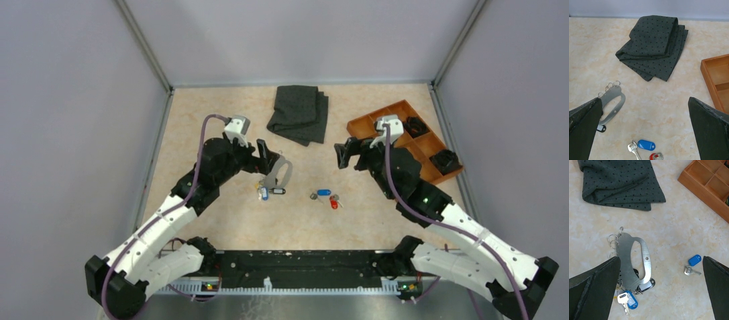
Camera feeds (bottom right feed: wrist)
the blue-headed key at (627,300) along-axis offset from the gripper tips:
2.3cm.
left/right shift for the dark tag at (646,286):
Left 3.6cm.
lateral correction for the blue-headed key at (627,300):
Left.
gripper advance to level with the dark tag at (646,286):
6.0cm.
